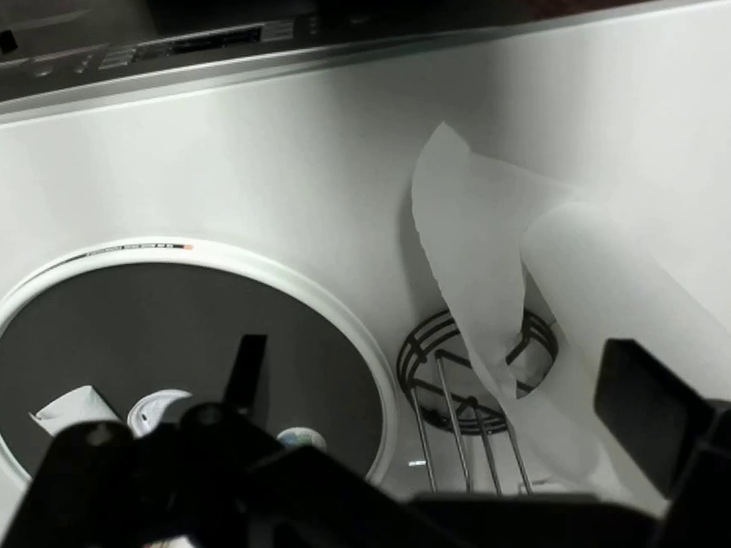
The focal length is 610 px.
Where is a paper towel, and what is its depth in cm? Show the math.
Position in the image: (79, 407)
Edges: (32, 418), (105, 402)
Size in pixels = √((105 − 32)² + (418 − 402)²) = 75 px
Real size ≈ 8.2 cm
Distance from the camera = focal length × real size ÷ size in pixels = 610 × 8.2 ÷ 75 = 66.7 cm
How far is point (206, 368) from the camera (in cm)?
62.3
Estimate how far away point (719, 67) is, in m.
0.477
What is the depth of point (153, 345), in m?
0.608
